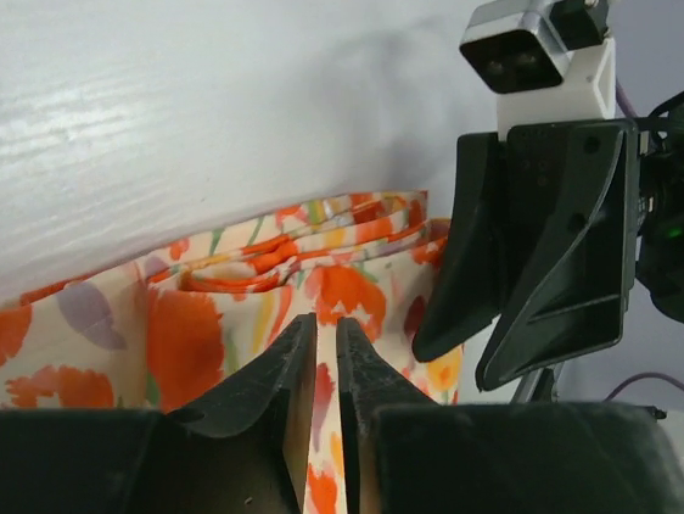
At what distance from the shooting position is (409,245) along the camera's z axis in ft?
0.808

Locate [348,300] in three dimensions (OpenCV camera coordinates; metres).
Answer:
(0.003, 0.020, 0.215)

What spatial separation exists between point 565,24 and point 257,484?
0.223m

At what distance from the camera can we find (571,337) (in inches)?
8.41

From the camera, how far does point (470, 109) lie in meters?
0.388

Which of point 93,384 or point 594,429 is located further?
point 93,384

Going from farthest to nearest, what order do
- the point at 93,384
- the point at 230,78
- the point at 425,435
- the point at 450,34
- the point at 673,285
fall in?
the point at 450,34 → the point at 673,285 → the point at 230,78 → the point at 93,384 → the point at 425,435

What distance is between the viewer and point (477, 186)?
9.29 inches

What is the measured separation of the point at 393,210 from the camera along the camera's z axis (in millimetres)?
262

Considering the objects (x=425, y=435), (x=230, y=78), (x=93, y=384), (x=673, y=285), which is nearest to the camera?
(x=425, y=435)

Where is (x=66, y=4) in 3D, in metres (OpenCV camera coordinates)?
(-0.083, -0.076, 0.144)

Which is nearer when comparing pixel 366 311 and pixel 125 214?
pixel 125 214

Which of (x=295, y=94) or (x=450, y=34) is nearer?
(x=295, y=94)

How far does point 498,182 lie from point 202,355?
0.551 feet

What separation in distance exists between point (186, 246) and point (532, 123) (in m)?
0.172

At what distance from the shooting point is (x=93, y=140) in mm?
151

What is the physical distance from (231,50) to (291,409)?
0.509ft

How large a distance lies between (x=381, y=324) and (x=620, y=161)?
4.92 inches

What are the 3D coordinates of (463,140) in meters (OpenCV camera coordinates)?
(0.063, -0.061, 0.251)

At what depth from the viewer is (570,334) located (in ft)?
0.704

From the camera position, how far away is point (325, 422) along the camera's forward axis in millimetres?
204

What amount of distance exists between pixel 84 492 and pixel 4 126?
0.137 metres

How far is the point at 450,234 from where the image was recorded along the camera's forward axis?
0.237 m
